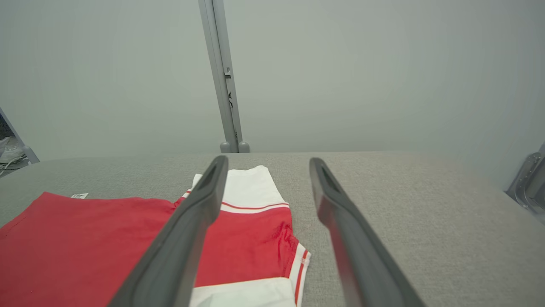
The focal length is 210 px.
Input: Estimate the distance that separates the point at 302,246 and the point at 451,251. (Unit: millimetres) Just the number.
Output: 171
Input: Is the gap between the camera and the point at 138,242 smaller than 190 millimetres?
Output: No
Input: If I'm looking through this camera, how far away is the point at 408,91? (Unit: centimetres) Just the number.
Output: 60.7
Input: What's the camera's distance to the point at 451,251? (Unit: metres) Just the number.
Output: 0.228
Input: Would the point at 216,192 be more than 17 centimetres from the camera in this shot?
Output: No
